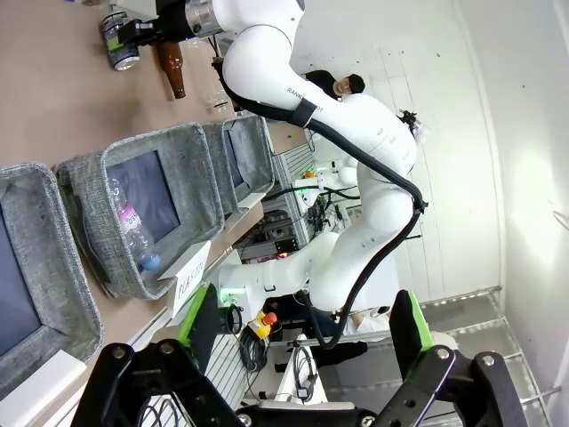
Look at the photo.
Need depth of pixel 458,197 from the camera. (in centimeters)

312.5

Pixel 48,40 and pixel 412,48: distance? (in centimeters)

335.6

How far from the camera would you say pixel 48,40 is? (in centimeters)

36.4

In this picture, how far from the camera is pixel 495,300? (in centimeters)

315.6

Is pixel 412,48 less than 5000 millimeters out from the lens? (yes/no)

yes

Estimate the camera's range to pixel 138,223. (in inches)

18.4

